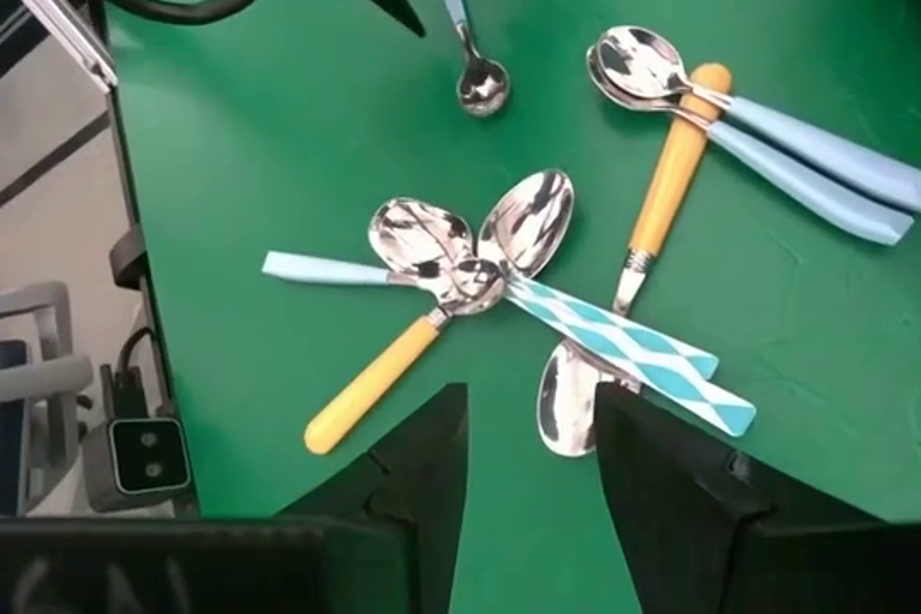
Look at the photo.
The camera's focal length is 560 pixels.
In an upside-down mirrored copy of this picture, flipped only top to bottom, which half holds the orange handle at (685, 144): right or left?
right
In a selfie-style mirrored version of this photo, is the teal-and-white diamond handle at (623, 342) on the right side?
no
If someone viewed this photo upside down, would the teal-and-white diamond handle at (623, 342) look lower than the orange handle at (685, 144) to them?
no
